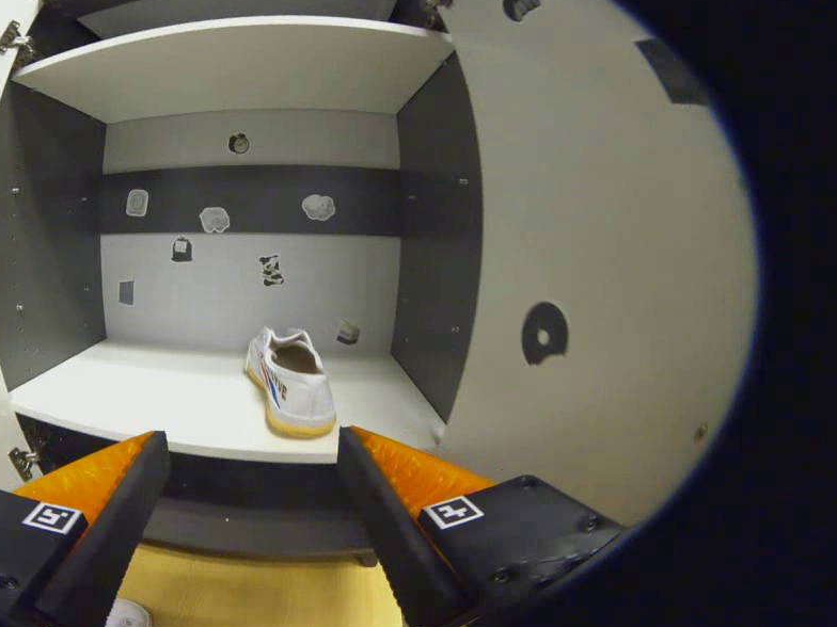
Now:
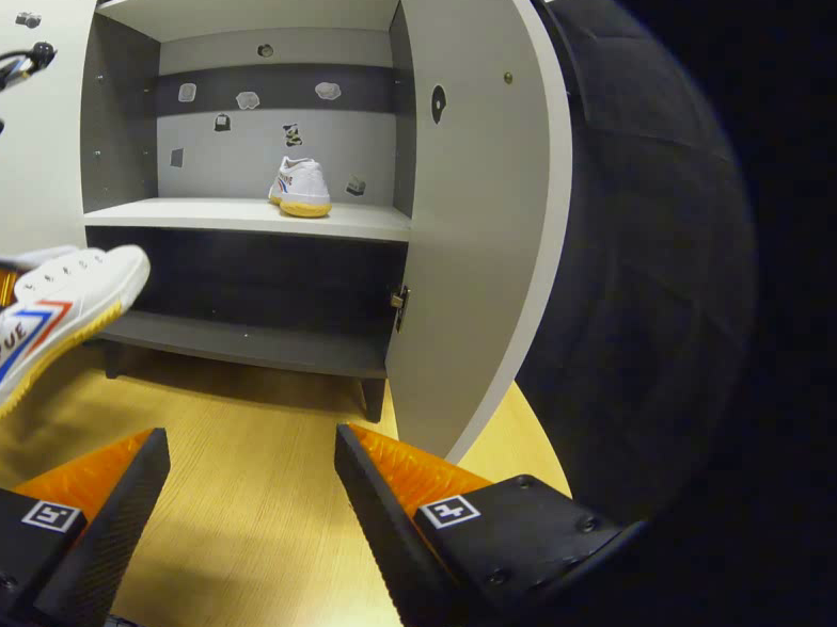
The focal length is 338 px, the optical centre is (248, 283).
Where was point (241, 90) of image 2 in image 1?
[207, 203]
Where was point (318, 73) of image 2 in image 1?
[307, 179]
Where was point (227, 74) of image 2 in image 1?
[190, 178]
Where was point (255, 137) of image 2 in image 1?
[224, 271]
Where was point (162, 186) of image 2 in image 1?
[111, 328]
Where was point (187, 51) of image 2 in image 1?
[140, 139]
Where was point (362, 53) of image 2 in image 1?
[363, 149]
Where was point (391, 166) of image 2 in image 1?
[391, 306]
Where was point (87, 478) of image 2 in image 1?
on the gripper
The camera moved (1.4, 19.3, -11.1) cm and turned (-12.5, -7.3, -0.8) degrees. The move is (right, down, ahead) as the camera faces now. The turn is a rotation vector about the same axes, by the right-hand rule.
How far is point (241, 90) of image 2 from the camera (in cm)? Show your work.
Match in image 1: (207, 203)
Lens distortion: too large to triangulate
Depth by eye ≈ 58.2 cm
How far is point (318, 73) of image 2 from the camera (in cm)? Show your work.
Match in image 1: (307, 179)
Lens distortion: too large to triangulate
Depth by eye ≈ 53.1 cm
